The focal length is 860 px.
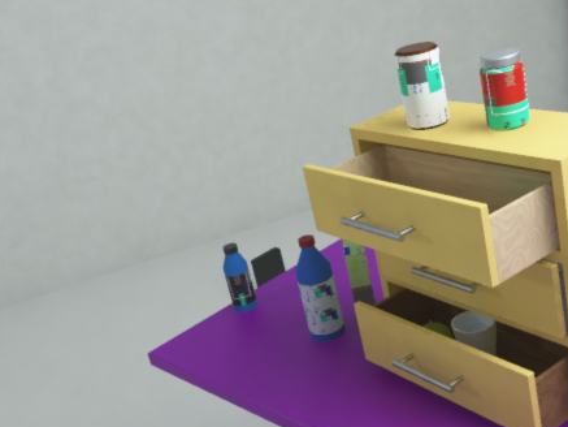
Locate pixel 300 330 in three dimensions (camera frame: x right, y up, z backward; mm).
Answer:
(33, -227, -1682)

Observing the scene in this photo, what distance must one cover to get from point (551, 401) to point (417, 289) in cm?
31.4

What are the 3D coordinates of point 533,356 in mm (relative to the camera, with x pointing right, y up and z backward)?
(401, -228, -1371)

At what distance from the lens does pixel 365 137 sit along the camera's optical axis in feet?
4.556

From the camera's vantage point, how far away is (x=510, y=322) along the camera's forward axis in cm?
126.7

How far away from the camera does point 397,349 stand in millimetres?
1395

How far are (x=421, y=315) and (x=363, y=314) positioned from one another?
149 mm

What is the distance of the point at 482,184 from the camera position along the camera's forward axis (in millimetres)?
1257

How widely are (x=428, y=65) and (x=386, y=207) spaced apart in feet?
0.770

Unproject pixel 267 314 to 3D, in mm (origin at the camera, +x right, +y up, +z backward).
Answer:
(-34, -208, -1777)

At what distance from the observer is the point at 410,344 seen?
135.7 centimetres

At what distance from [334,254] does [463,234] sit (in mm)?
903

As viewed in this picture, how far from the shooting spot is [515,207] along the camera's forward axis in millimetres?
1077

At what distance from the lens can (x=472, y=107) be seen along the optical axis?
4.485ft

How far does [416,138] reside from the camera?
1.284m

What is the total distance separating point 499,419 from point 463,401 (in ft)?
0.238

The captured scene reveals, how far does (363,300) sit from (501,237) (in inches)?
20.28

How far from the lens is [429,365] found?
4.377ft
